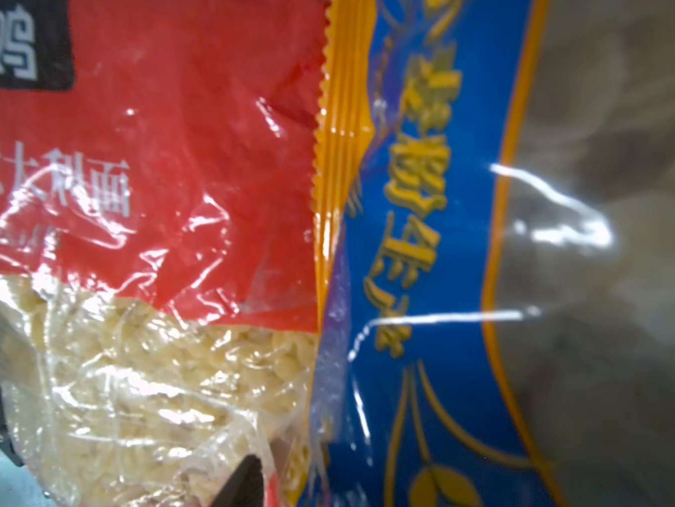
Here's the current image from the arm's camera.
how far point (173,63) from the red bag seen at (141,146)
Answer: 1.7 cm
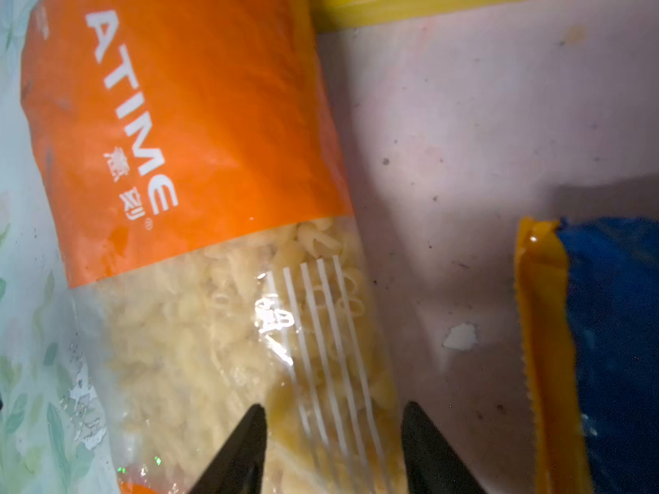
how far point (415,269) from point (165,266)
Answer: 9.9 cm
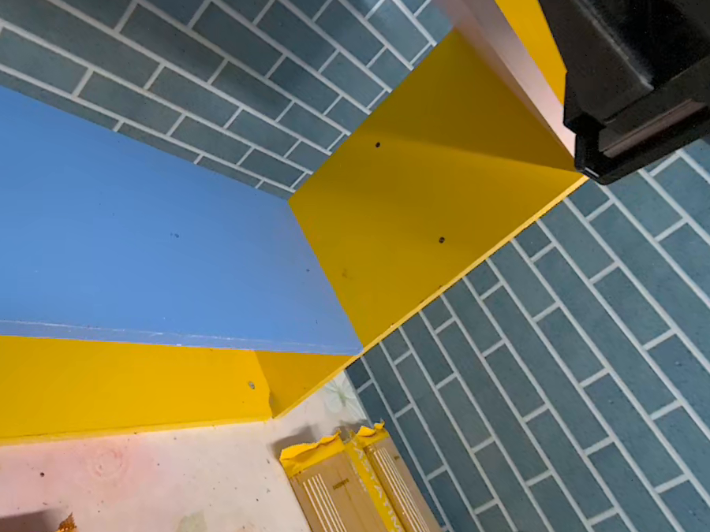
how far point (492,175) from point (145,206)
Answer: 31.8 cm
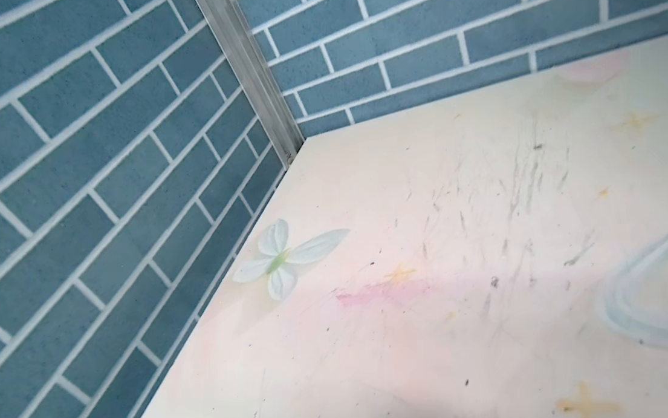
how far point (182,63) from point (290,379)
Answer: 35.7 cm
